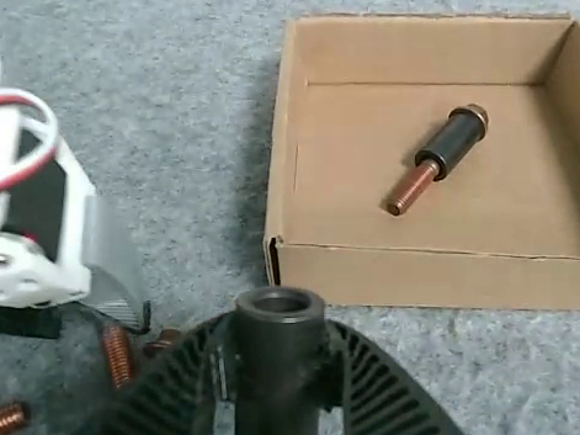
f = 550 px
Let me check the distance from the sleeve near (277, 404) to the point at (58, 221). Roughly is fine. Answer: 8 cm
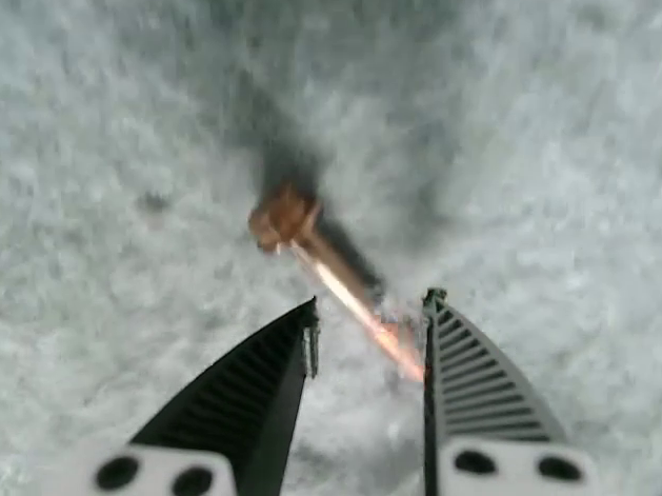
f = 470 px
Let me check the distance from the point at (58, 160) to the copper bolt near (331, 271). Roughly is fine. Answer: 8 cm
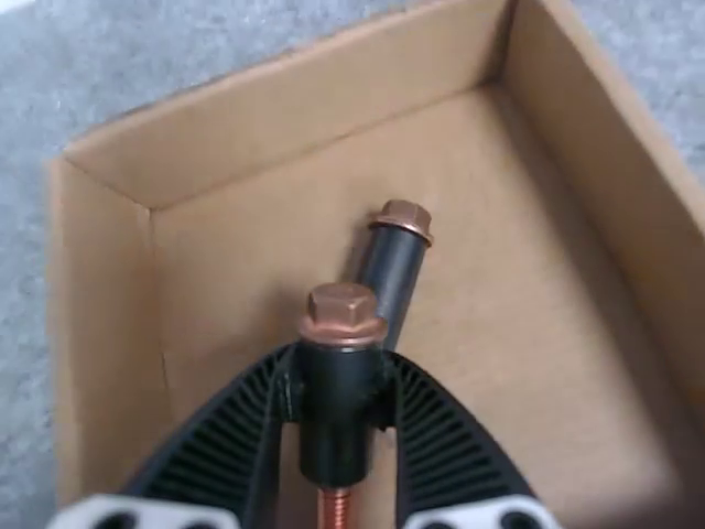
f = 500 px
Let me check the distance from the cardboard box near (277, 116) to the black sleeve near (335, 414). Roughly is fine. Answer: 10 cm
